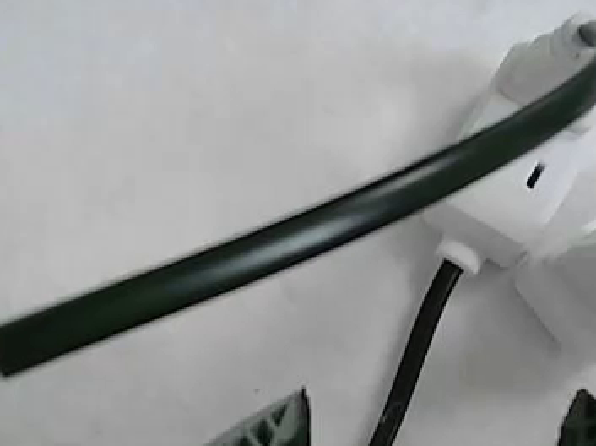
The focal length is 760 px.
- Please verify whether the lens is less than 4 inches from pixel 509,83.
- No
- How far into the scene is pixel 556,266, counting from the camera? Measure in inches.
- Maybe 7.0 inches.
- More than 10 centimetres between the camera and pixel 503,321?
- Yes
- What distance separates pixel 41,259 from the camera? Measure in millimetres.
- About 207 millimetres.
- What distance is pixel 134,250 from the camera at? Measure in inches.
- It's roughly 8.1 inches from the lens.
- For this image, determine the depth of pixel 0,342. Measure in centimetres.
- The camera is 7.9 centimetres from pixel 0,342.
